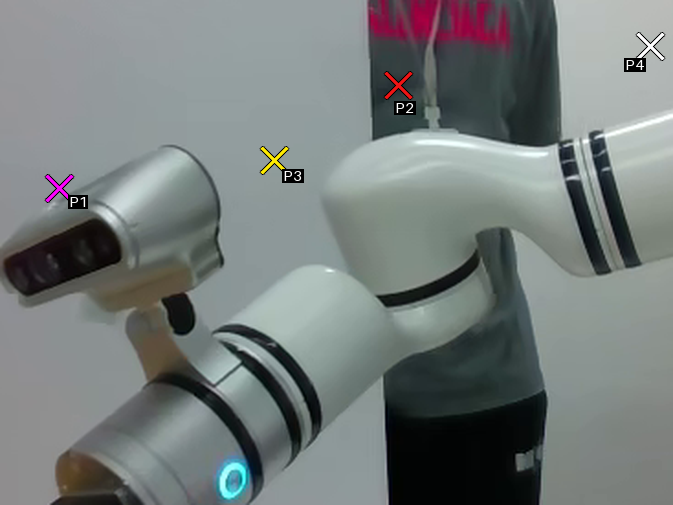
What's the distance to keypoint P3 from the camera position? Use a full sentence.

From where the picture was taken, keypoint P3 is about 80 centimetres away.

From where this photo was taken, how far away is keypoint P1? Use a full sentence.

Measured from the camera, keypoint P1 is 80 centimetres away.

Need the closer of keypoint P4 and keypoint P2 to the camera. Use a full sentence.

Of keypoint P4 and keypoint P2, the shallower in depth is keypoint P2.

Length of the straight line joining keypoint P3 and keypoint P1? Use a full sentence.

Keypoint P1 lies at a distance from keypoint P3 of about 16 centimetres.

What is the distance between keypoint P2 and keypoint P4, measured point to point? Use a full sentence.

The straight-line distance between keypoint P2 and keypoint P4 is 146 centimetres.

